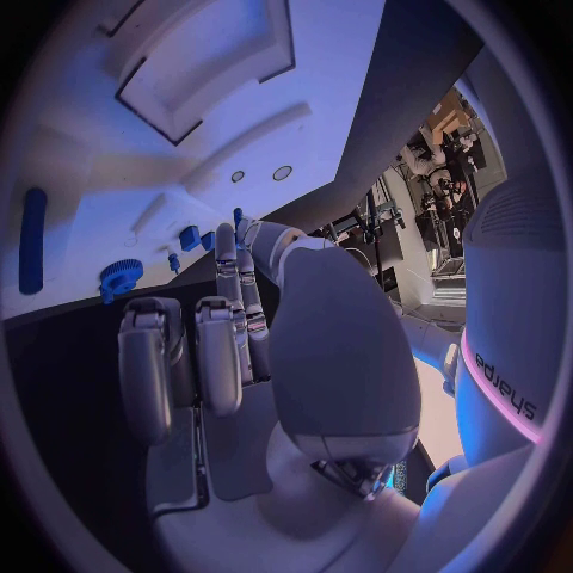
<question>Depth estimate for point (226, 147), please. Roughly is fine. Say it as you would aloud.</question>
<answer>One hundred one millimetres.</answer>
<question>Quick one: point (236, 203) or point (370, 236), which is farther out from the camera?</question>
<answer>Point (370, 236).</answer>
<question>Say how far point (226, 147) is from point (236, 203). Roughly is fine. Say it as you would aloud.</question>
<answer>Eighty-two millimetres.</answer>
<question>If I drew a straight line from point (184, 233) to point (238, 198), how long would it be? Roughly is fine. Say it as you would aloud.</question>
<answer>Seventy-one millimetres.</answer>
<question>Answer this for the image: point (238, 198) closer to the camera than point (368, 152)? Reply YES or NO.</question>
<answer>YES.</answer>
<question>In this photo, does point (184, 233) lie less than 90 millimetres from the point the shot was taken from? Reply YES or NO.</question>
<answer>NO.</answer>
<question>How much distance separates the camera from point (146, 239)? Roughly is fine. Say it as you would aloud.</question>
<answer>One hundred forty millimetres.</answer>
